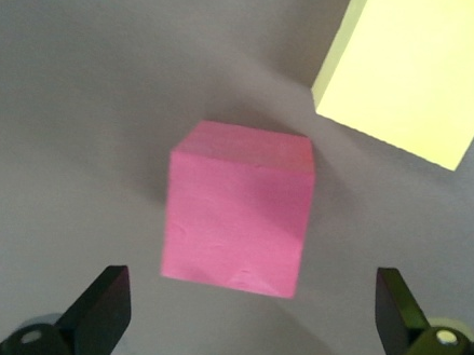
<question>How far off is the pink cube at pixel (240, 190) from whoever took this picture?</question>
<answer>0.171 meters</answer>
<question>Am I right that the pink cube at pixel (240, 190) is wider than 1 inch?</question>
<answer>Yes</answer>
